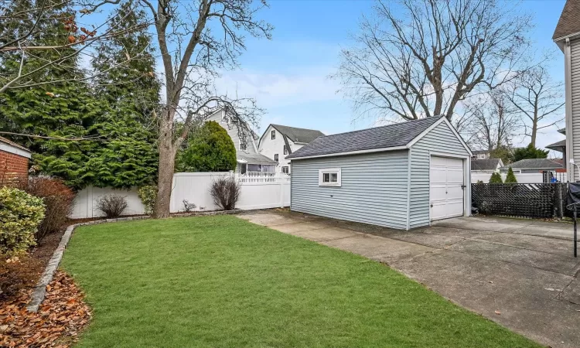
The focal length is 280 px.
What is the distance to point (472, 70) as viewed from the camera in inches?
766

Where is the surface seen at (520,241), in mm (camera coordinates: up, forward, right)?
(-1564, 6559, 5335)

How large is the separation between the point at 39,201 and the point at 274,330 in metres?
6.06

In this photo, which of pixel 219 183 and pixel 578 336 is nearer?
pixel 578 336

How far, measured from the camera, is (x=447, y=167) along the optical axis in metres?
9.83

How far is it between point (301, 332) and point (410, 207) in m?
6.40

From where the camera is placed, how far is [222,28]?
456 inches

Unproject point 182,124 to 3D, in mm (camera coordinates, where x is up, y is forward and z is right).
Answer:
(1924, 11117, -4196)

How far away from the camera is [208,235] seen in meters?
7.22

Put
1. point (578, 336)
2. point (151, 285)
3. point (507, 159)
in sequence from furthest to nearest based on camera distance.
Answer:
point (507, 159), point (151, 285), point (578, 336)

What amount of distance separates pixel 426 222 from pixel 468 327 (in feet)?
20.9

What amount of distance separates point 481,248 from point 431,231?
193 centimetres

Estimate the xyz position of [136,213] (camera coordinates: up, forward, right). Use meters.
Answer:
(-1.54, 11.16, -6.04)

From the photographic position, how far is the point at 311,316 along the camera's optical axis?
10.2 ft

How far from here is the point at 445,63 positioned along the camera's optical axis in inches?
774

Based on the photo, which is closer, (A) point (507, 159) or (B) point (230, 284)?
(B) point (230, 284)

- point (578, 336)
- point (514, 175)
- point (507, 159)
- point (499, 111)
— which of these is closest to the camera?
point (578, 336)

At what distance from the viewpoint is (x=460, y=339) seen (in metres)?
2.73

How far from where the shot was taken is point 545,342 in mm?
2689

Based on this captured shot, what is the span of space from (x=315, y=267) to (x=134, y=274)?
2.82m

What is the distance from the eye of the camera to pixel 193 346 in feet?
8.27

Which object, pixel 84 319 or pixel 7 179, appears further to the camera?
pixel 7 179

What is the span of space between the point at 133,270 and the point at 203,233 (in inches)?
117
